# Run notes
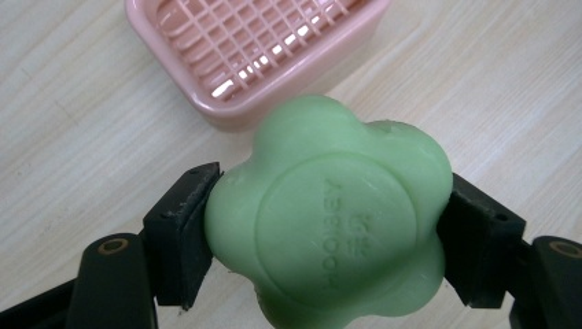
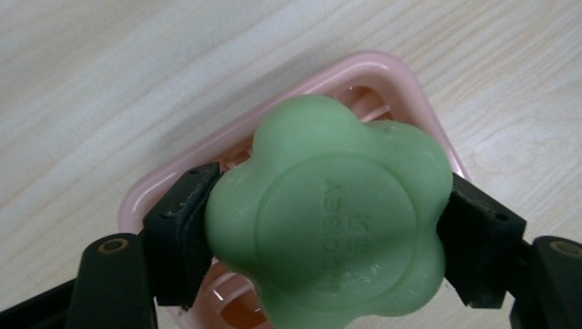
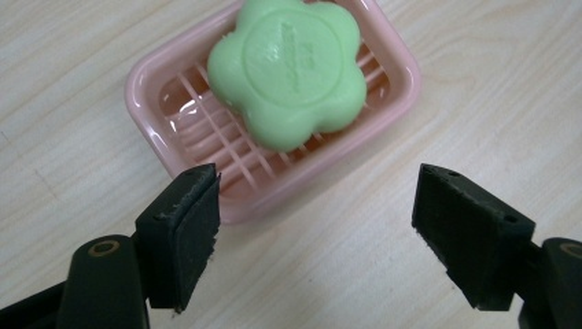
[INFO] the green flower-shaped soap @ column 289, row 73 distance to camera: 11 cm.
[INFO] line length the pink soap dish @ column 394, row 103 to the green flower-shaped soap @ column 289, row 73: 6 cm.
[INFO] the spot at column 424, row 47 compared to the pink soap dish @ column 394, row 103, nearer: The pink soap dish @ column 394, row 103.
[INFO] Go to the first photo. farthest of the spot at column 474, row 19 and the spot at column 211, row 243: The spot at column 474, row 19.
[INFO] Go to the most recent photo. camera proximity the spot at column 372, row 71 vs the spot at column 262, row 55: The spot at column 262, row 55.
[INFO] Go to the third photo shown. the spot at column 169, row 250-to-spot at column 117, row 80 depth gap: 9 cm.
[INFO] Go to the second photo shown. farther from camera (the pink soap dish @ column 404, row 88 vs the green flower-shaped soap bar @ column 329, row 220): The pink soap dish.
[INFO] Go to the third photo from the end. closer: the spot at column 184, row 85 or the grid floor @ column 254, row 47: The spot at column 184, row 85.
